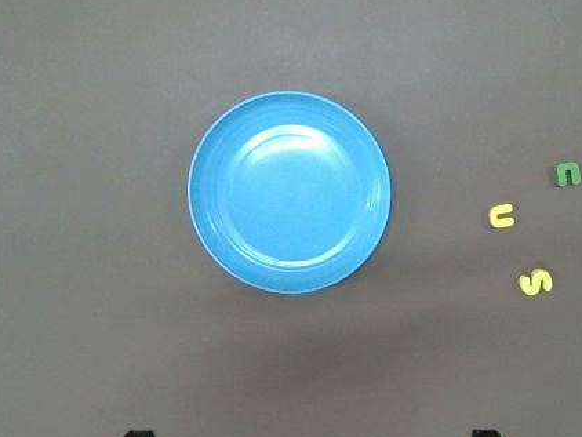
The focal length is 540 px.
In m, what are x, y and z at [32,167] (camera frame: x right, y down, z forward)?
(-0.259, -0.051, 0.569)

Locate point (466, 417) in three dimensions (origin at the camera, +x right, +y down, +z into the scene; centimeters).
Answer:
(19.2, 21.8, 56.0)

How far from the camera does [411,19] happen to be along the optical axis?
0.520 metres

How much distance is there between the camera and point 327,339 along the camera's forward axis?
564 millimetres

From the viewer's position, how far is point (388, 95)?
0.530 metres

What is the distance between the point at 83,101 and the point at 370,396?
42.3 centimetres

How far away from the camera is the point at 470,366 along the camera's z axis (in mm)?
554

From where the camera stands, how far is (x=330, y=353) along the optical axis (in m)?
0.565

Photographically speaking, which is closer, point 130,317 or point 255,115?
point 255,115

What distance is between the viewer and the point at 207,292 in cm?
56.9

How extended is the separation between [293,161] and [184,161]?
0.362 feet

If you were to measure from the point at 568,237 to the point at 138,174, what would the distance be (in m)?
0.448

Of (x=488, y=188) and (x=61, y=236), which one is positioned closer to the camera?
(x=488, y=188)

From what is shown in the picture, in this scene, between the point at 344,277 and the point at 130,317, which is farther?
the point at 130,317

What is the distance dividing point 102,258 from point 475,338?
40.0 centimetres

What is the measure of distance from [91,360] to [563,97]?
56.2cm

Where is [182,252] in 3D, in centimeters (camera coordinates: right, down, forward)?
(-11.0, 3.6, 56.6)

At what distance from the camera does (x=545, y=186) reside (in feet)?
1.726

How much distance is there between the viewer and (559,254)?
53.3 centimetres

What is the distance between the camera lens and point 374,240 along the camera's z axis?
0.523m

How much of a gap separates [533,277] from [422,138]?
0.188 m
